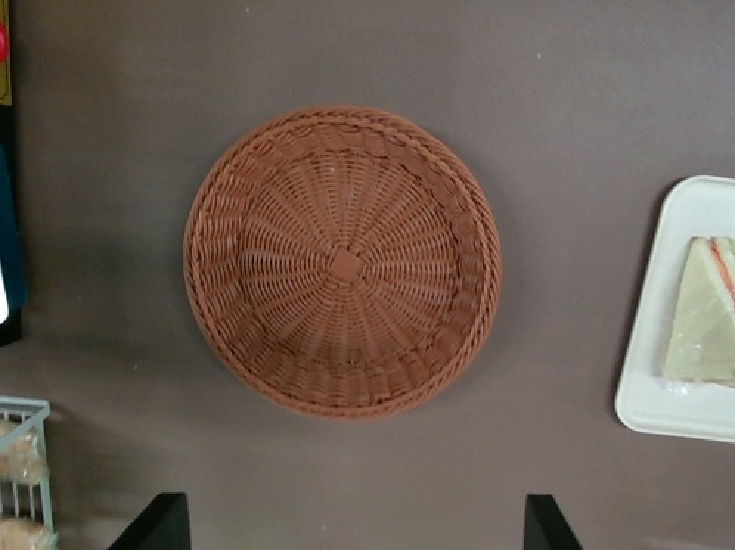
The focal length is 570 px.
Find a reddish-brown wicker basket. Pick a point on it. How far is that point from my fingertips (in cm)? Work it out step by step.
Where the fingertips would meet: at (361, 503), depth: about 16.3 cm
Reddish-brown wicker basket: at (343, 254), depth: about 56.2 cm
Ahead = object depth - fingertip depth = 56.2 - 16.3 = 39.9 cm
Right of the fingertips: about -4.7 cm
Down from the fingertips: about -11.7 cm
Straight-line distance = sqrt(ahead^2 + right^2 + down^2) = sqrt(39.9^2 + (-4.7)^2 + (-11.7)^2) = 41.8 cm
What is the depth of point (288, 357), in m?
0.59
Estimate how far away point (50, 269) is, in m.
0.59
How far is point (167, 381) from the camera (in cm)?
62.5
